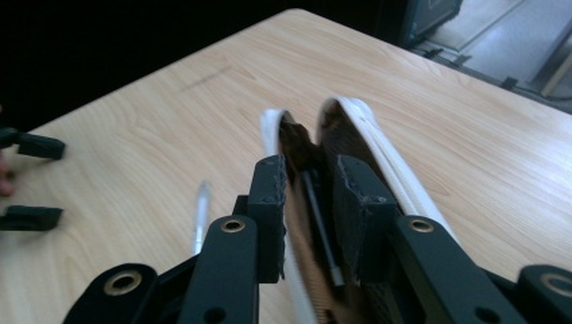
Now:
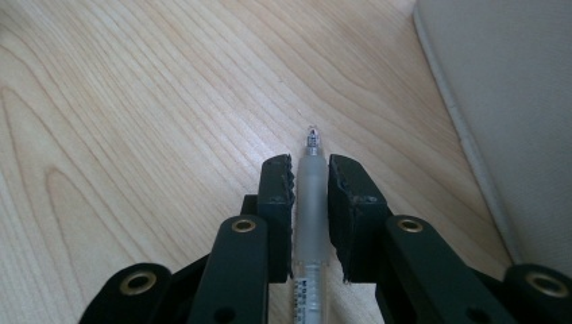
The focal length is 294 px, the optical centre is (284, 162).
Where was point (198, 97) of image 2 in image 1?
[162, 254]
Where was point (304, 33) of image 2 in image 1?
[224, 205]
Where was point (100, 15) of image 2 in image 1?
[117, 207]
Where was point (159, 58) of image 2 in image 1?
[145, 231]
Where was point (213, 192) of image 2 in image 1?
hidden
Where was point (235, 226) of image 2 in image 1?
on the gripper
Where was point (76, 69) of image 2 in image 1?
[103, 243]
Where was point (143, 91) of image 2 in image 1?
[135, 253]
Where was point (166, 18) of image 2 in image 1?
[151, 205]
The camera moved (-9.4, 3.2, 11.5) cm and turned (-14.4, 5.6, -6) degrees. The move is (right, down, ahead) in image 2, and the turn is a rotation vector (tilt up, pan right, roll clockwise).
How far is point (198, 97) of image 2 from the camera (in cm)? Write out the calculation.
Same point in image 1: (162, 254)
Lens distortion: small
Without the rotation = (162, 254) rotated by (14.4, -5.6, 6) degrees = (127, 165)
Shift in x = 127 - 198 = -71 px
Pixels from centre = 127 - 284 = -157 px
Depth = (focal length × move right - pixels from centre × move ahead) / shift = (294 × (-9.4) - (-157) × 11.5) / (-71) = (-2763.6 - (-1805.5)) / (-71) = -958.1 / (-71) = 13.5 cm
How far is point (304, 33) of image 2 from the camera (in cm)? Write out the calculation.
Same point in image 1: (224, 205)
Lens distortion: small
Without the rotation = (224, 205) rotated by (14.4, -5.6, 6) degrees = (193, 123)
Shift in x = 193 - 304 = -111 px
Pixels from centre = 193 - 284 = -91 px
Depth = (focal length × move right - pixels from centre × move ahead) / shift = (294 × (-9.4) - (-91) × 11.5) / (-111) = (-2763.6 - (-1046.5)) / (-111) = -1717.1 / (-111) = 15.5 cm
